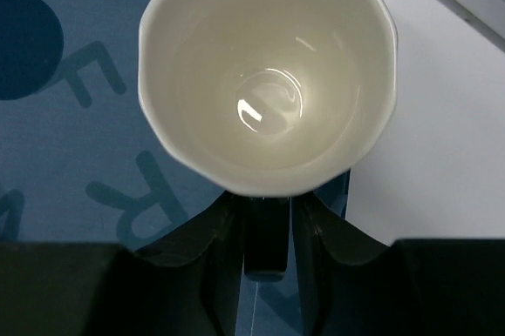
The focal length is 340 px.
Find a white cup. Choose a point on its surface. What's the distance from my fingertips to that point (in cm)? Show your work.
Where the fingertips would meet: pixel (268, 187), depth ≈ 14.9 cm
White cup: pixel (268, 40), depth ≈ 12.8 cm
Forward = object depth - fingertip depth = 12.8 - 14.9 = -2.1 cm
Right of the fingertips ≈ 0.0 cm
Down from the fingertips ≈ -5.8 cm
Distance = sqrt(forward^2 + right^2 + down^2) = sqrt((-2.1)^2 + 0.0^2 + (-5.8)^2) = 6.2 cm
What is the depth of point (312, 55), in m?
0.13
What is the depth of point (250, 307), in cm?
21.1
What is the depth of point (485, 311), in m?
0.03
